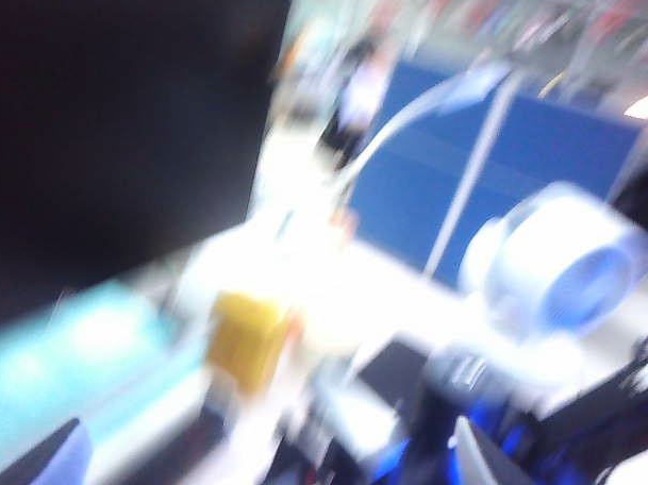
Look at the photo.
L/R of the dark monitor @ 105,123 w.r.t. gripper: left
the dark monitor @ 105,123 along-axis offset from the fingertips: 277 millimetres
